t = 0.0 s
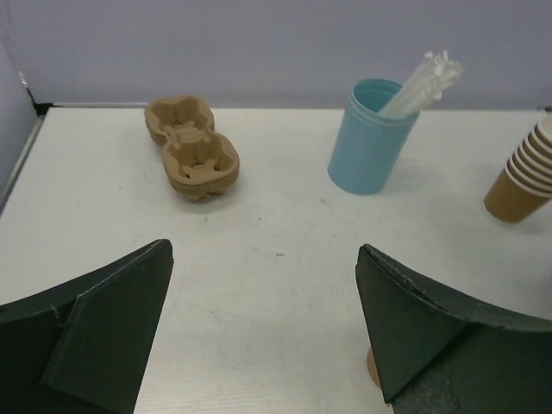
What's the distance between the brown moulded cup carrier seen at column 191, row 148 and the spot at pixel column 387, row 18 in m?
0.432 m.
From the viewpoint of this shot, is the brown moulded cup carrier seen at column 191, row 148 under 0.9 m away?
Yes.
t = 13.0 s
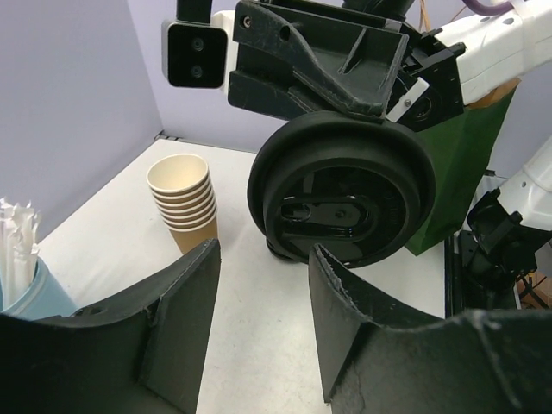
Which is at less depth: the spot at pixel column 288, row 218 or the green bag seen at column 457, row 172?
The spot at pixel column 288, row 218.
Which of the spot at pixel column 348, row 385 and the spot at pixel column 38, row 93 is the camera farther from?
The spot at pixel column 38, row 93.
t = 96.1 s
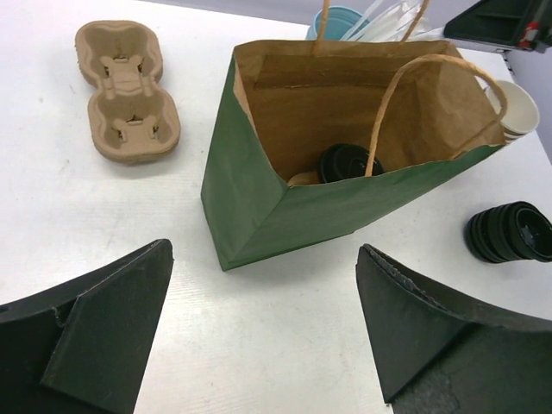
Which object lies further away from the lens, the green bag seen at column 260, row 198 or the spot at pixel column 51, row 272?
The spot at pixel column 51, row 272.
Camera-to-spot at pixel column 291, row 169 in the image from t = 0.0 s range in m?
0.593 m.
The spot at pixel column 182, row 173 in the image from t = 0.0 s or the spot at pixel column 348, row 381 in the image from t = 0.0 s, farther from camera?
The spot at pixel column 182, row 173 in the image from t = 0.0 s.
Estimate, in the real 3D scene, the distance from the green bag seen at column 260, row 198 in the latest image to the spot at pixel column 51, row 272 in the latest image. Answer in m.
0.296 m.
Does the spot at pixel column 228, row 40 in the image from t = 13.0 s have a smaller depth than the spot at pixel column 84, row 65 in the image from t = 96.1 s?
Yes.
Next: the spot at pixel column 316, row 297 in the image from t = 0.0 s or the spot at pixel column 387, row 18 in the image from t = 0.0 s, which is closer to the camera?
The spot at pixel column 316, row 297 in the image from t = 0.0 s.
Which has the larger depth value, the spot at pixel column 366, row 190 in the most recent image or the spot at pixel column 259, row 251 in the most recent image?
The spot at pixel column 259, row 251 in the most recent image.
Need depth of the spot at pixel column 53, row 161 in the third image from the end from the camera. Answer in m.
0.550 m.
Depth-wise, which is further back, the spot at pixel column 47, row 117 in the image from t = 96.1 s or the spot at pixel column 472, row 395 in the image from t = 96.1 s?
The spot at pixel column 47, row 117 in the image from t = 96.1 s.
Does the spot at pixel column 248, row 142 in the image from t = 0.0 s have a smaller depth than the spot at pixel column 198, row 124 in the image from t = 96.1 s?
No.
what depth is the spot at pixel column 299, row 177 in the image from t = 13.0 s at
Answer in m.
0.138 m.
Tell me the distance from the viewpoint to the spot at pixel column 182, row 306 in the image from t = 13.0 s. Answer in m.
0.094 m.
